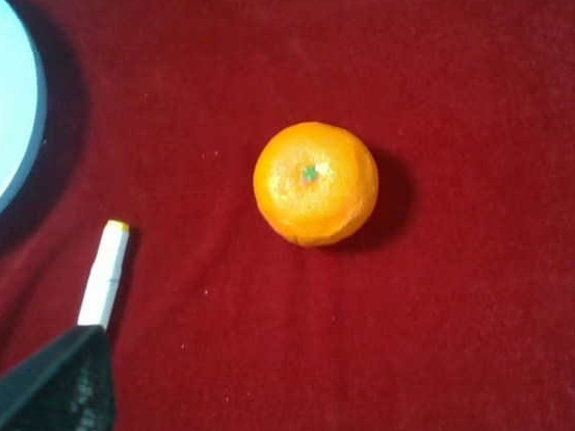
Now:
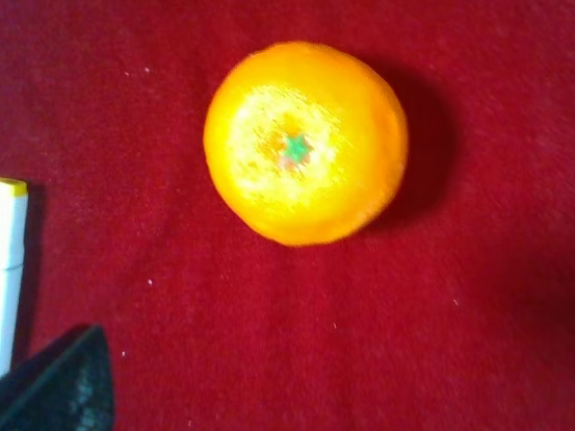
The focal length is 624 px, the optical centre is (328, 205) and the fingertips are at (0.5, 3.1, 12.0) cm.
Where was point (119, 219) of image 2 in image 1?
[188, 249]
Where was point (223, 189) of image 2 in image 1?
[263, 203]
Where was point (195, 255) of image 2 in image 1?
[238, 271]
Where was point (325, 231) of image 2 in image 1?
[327, 227]
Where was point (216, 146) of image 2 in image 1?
[262, 176]
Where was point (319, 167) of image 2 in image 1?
[323, 183]
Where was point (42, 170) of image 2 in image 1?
[140, 217]
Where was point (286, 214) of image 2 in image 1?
[303, 212]
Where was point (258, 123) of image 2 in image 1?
[287, 160]
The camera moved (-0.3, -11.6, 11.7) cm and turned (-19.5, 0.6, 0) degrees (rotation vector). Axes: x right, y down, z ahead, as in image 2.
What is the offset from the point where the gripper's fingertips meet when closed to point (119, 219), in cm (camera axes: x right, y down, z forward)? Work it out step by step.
Match in image 1: (188, 249)
Lens distortion: small
Corrected for the turn = (188, 249) rotated by (19.5, -0.6, 0) degrees = (176, 32)
Shift in y = 32 − 219 = -187 px
Pixels from centre = 32 − 205 = -173 px
Depth = (focal length × move down − pixels from centre × move ahead) / shift = (624 × (-11.6) − (-173) × 11.7) / (-187) = (-7238.4 − (-2024.1)) / (-187) = -5214.3 / (-187) = 27.9 cm
Right of the camera = (x − centre x) × depth / focal length = (119 − 328) × 27.9 / 624 = -9.3 cm
Down from the camera = (y − centre y) × depth / focal length = (219 − 205) × 27.9 / 624 = 0.6 cm
From the fingertips = (right, down, depth) − fingertips = (-9.3, 0.6, 27.9) − (0.5, 3.1, 12.0) = (-9.8, -2.5, 15.9) cm
Would closing now pinch that exact spot? no
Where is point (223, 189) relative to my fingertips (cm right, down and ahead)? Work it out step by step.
Match in image 1: (263, 203)
Lens distortion: small
Corrected for the turn = (263, 203) rotated by (19.5, -0.6, 0) degrees = (252, -18)
Shift in y = -18 − 189 = -207 px
Pixels from centre = -18 − 205 = -223 px
Depth = (focal length × move down − pixels from centre × move ahead) / shift = (624 × (-11.6) − (-223) × 11.7) / (-207) = (-7238.4 − (-2609.1)) / (-207) = -4629.3 / (-207) = 22.4 cm
Right of the camera = (x − centre x) × depth / focal length = (223 − 328) × 22.4 / 624 = -3.8 cm
Down from the camera = (y − centre y) × depth / focal length = (189 − 205) × 22.4 / 624 = -0.6 cm
From the fingertips = (right, down, depth) − fingertips = (-3.8, -0.6, 22.4) − (0.5, 3.1, 12.0) = (-4.3, -3.7, 10.4) cm
Would closing now pinch that exact spot? no
